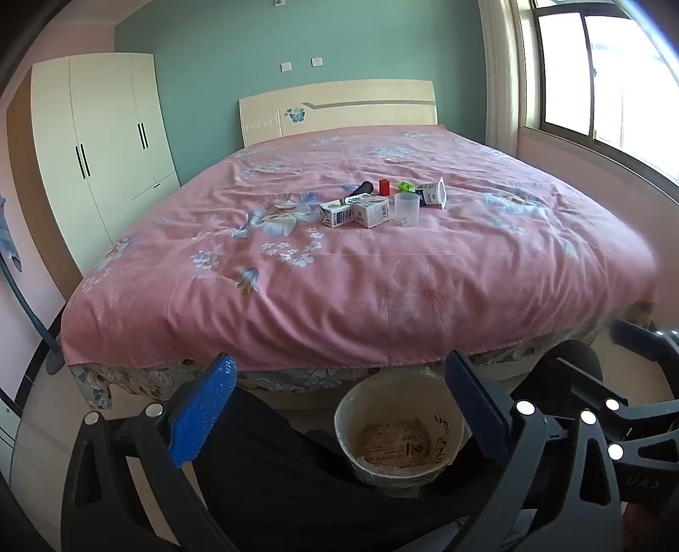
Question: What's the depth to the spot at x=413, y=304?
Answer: 36.6 centimeters

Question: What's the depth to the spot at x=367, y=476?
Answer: 35.6 centimeters

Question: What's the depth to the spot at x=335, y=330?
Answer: 36.9 centimeters

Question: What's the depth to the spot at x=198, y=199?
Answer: 82.8 centimeters

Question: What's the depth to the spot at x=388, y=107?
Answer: 191.0 centimeters

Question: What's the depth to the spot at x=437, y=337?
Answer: 38.1 centimeters

